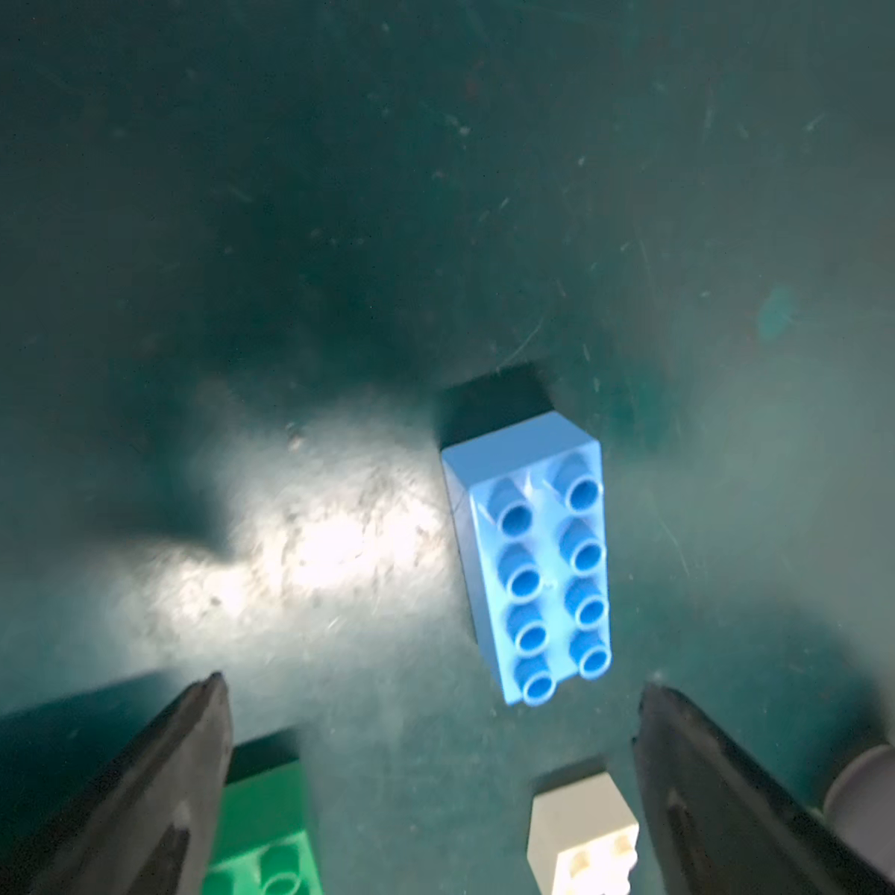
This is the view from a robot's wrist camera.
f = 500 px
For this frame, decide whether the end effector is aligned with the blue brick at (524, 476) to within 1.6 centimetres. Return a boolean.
False
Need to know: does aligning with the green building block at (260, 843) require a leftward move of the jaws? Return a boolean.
True
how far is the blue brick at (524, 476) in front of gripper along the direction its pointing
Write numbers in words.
Three centimetres
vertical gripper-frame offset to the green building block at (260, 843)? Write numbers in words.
Five centimetres down
